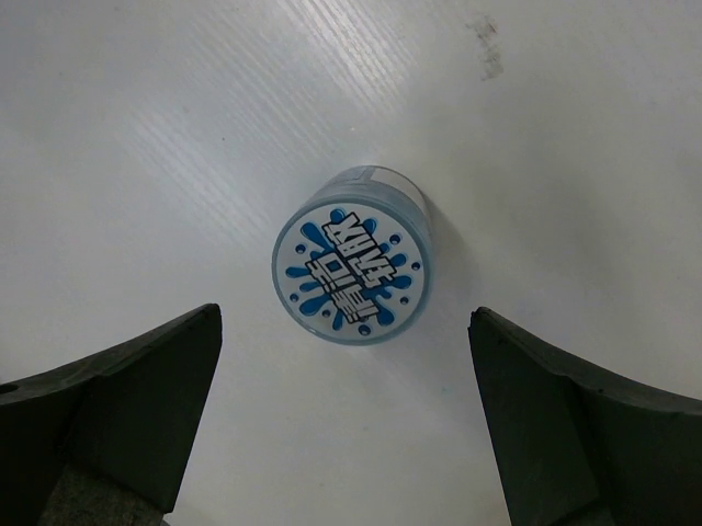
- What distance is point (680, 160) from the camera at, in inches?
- 7.8 in
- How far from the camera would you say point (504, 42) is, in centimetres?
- 19.2 cm
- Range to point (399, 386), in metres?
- 0.263 m
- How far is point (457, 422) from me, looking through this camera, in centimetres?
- 26.7 cm
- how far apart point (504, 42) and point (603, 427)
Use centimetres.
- 17.9 cm
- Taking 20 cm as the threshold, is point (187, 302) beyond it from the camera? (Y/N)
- Y
